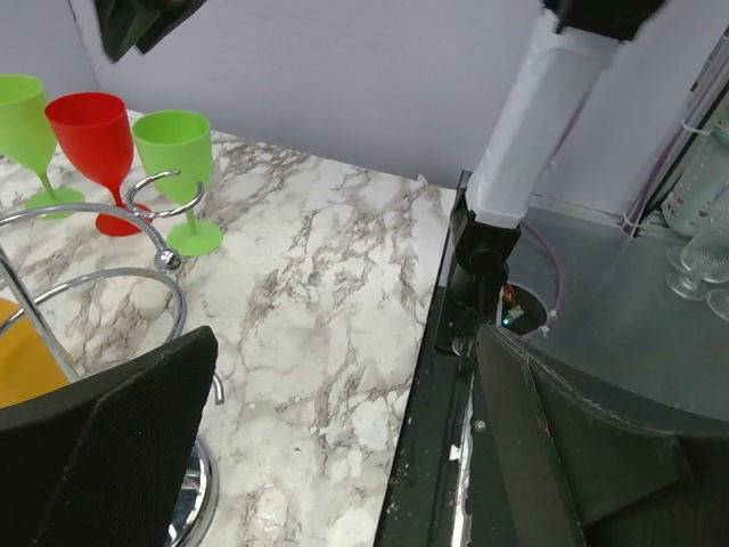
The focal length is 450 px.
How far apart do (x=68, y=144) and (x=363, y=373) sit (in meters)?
0.420

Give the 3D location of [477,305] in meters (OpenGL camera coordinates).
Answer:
(0.136, -0.033, -0.557)

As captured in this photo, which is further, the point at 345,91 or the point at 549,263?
the point at 345,91

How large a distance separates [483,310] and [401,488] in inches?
9.47

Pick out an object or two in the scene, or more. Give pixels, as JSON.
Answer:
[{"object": "orange glass", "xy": [21, 365]}]

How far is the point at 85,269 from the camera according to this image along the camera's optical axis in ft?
1.817

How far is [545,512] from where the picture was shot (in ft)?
0.316

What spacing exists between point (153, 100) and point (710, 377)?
1.029 metres

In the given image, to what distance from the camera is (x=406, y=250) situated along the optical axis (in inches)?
25.68

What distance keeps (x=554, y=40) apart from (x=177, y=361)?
1.191ft

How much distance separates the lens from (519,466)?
11.1cm

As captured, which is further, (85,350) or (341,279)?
(341,279)

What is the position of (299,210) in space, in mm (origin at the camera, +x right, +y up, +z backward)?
(-107, 106, -686)

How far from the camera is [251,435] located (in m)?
0.432

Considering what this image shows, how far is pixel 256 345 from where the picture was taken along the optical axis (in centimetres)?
50.5

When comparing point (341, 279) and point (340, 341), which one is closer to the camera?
point (340, 341)

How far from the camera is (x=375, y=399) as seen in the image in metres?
0.476

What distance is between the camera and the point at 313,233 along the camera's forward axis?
653 millimetres
